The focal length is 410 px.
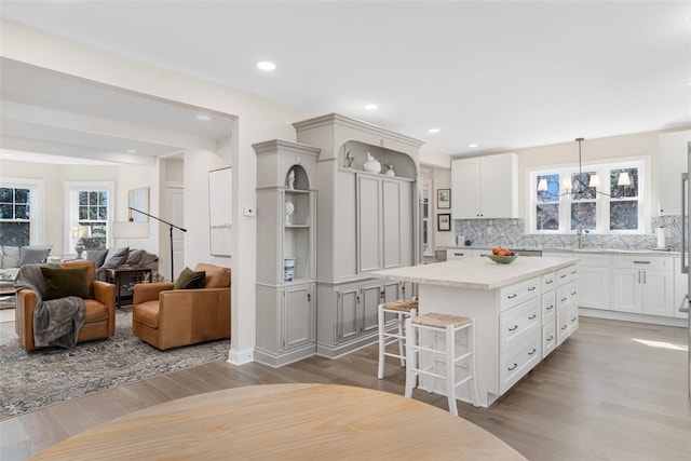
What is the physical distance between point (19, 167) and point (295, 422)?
972cm

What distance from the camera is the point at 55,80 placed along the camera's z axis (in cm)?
371

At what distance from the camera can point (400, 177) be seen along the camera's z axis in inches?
199

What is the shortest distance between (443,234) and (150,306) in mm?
5082

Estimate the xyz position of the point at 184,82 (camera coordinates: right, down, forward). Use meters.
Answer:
(-1.40, -1.28, 3.51)

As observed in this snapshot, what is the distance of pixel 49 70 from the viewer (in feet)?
9.25

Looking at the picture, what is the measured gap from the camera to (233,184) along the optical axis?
3889 mm

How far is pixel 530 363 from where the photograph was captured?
3.27m

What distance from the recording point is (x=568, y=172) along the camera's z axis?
6.38 m

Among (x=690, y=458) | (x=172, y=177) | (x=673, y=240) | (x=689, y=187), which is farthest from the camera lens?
(x=172, y=177)

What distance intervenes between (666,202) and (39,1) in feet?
21.9

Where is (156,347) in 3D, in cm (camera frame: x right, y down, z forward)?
(-200, 123, 429)

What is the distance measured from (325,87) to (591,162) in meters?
4.49

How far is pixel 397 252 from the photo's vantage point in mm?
4996

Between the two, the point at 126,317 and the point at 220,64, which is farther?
the point at 126,317

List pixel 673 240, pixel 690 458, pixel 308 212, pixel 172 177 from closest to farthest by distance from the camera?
pixel 690 458
pixel 308 212
pixel 673 240
pixel 172 177

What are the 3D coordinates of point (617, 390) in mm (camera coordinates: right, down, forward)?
(2090, 1230, 3123)

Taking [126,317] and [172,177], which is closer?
[126,317]

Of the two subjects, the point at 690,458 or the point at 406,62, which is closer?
the point at 690,458

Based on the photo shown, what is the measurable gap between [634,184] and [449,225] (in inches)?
111

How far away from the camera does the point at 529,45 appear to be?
9.96 ft

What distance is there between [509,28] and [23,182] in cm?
930

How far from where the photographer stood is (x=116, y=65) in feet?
10.2
